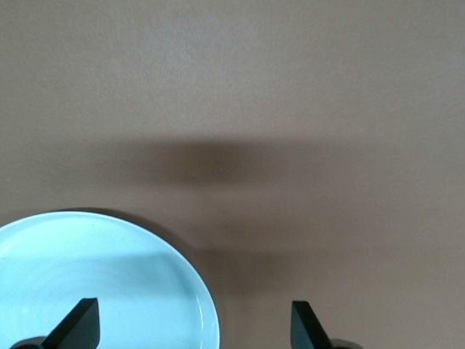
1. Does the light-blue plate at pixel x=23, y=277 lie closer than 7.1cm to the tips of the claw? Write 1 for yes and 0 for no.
0
